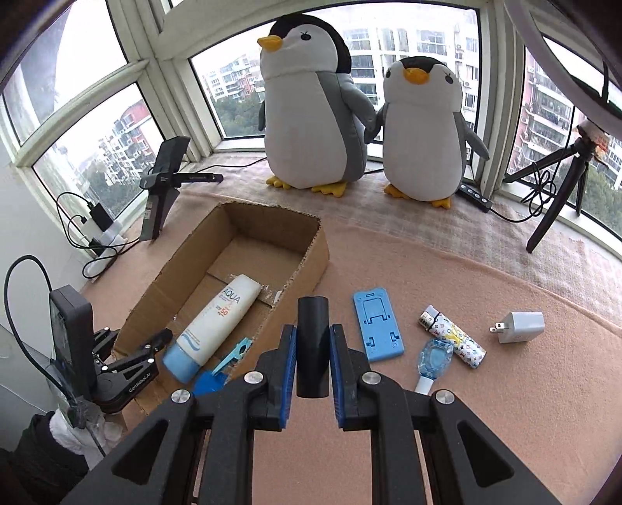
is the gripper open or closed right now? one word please closed
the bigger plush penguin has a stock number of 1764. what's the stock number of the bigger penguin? the bigger penguin's stock number is 1764.
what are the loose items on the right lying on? a pinkish cloth
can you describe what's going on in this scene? a black gripper is holding a dark cylinder above a pinkish cloth, next to an open cardboard box with a white and blue tube and a blue brush-like item in it. a flat blue stand, a patterned tube, a small clear blue bottle and a white plug lie to the right. two plush penguins sit at the back by big windows, with tall buildings outside.
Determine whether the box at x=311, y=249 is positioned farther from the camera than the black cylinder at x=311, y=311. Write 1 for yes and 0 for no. 1
